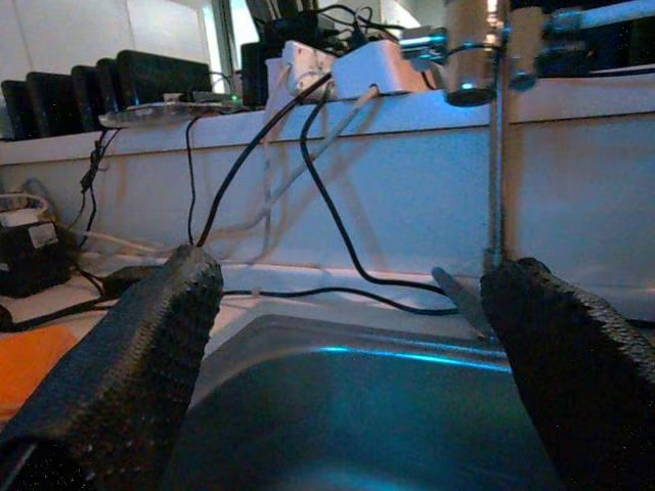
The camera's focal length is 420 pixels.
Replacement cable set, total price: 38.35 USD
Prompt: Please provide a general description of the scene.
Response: The photo shows a metal basin set into a light surface, with two dark, textured gripper fingers reaching in from the sides. Behind it is a pale wall with a ledge that holds white plug adapters and several dark upright objects. Black and white cables hang from the ledge and run along the surface.

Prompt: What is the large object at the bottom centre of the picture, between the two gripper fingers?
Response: A metal sink basin

Prompt: Would you say the point at <496, 153> lies more than 14cm from where the camera is? Return JSON.
Response: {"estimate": true}

Prompt: Does the camera see point <99, 328> from a shorter distance than point <322, 27>? Return JSON.
Response: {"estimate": true}

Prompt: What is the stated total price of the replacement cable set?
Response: 38.35 USD

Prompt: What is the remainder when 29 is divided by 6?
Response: The remainder when 29 is divided by 6 is 5.

